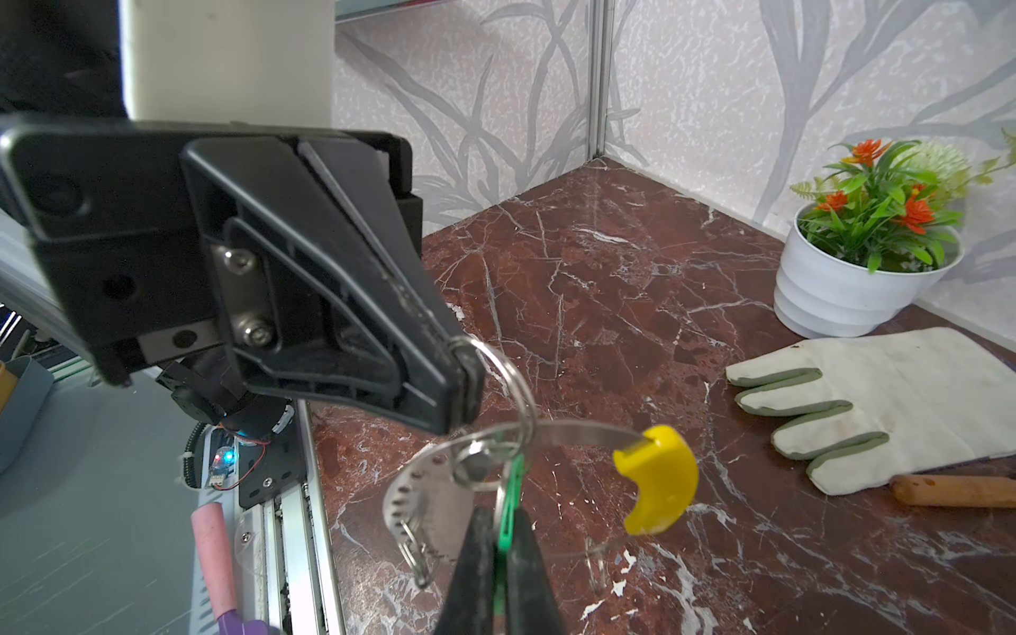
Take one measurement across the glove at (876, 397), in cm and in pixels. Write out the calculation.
Actual size: about 13.8 cm
Opposite edges: (862, 337), (895, 474)
Size in the image = sqrt((895 - 862)^2 + (474 - 337)^2) = 141 px
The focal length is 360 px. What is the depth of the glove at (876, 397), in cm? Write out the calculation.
Distance = focal length * actual size / size in the image = 360 * 13.8 / 141 = 35.2 cm
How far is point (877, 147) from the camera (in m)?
0.31
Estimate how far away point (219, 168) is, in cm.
7.7
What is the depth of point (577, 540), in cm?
32.8
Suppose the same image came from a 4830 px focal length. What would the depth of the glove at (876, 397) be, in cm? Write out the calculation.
Distance = focal length * actual size / size in the image = 4830 * 13.8 / 141 = 472.7 cm
